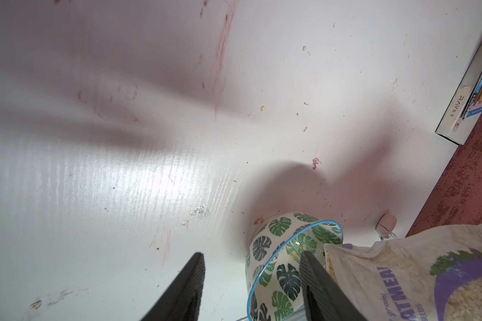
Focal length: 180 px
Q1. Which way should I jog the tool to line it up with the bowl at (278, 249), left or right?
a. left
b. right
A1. b

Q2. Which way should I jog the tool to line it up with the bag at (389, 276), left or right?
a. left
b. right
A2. b

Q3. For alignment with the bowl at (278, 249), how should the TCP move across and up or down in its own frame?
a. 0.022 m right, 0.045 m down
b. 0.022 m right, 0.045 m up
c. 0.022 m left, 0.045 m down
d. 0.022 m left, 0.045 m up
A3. a

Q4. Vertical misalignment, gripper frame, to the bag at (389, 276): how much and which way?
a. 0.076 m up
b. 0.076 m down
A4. b

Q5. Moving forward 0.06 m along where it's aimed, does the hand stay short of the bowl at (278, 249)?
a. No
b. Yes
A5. a

